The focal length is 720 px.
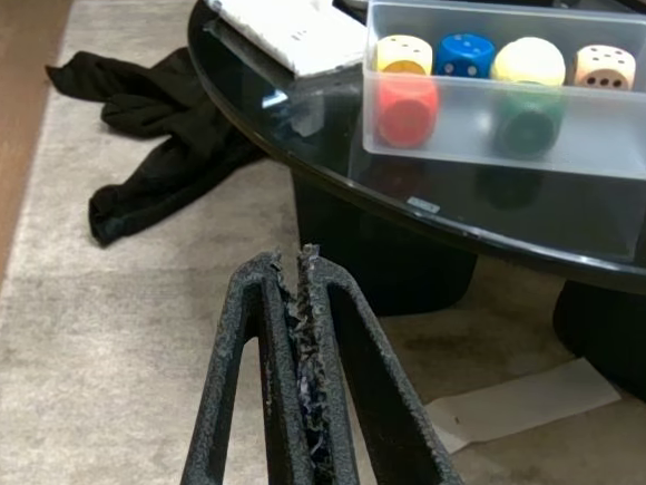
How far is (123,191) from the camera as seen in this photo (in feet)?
3.976

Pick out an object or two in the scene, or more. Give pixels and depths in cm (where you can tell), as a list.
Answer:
- dice (463, 54): 68.7 cm
- clear box (607, 143)

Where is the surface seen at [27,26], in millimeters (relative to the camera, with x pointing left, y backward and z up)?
(761, -1851, 559)

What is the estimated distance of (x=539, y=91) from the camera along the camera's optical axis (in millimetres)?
587

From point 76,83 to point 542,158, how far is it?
120.9 centimetres

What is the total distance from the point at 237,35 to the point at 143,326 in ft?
1.422

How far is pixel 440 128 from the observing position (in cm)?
61.6

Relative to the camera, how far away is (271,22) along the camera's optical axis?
2.526 ft

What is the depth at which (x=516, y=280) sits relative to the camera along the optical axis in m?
1.173

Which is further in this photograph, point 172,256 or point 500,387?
point 172,256

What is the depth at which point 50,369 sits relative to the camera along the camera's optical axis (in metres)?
0.942

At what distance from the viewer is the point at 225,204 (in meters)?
1.277

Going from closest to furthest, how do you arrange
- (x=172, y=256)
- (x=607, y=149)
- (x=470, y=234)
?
(x=470, y=234) < (x=607, y=149) < (x=172, y=256)

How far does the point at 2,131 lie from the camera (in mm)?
1427

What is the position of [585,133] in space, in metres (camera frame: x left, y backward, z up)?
(-0.201, -0.610, 0.084)

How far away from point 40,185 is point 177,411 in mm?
591

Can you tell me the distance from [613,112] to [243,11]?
39.9cm

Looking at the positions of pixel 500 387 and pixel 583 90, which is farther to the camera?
pixel 500 387
